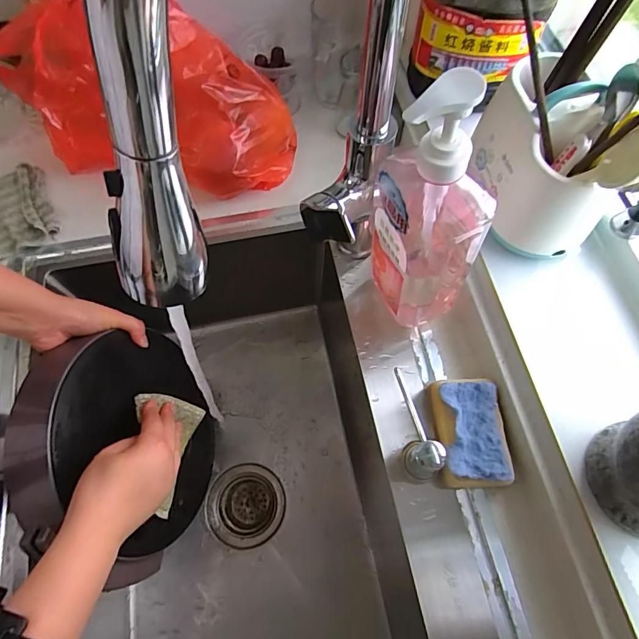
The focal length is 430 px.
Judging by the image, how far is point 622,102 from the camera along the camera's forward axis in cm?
39.3

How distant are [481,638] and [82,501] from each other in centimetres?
56.0

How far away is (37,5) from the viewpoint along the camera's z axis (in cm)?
48.4

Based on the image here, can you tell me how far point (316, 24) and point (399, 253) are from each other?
359 mm

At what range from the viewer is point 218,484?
64.3 centimetres

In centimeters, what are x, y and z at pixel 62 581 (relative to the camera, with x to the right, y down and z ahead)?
(-18.7, 19.1, 31.5)

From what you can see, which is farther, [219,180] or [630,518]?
[219,180]

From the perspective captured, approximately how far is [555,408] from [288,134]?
47.9 centimetres

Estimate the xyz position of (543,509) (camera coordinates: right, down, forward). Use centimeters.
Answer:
(21.7, 18.4, 42.0)

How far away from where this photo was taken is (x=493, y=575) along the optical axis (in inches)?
15.90

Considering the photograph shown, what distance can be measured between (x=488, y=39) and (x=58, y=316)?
1.790 ft

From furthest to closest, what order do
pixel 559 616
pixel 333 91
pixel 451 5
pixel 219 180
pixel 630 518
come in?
pixel 333 91 → pixel 219 180 → pixel 451 5 → pixel 559 616 → pixel 630 518

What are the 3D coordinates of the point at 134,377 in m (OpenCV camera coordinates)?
(-0.216, 0.068, 0.506)

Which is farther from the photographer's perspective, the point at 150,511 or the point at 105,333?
the point at 105,333

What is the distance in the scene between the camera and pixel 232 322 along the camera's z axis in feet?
2.407

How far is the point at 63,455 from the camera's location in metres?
0.404

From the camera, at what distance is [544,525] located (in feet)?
1.370

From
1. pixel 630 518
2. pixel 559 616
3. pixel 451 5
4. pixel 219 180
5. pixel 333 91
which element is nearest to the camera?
pixel 630 518

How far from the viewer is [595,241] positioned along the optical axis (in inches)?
17.64

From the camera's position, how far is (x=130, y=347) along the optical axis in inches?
20.31

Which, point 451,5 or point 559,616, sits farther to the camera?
point 451,5

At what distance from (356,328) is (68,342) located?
1.069ft

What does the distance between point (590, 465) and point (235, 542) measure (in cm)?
46.4
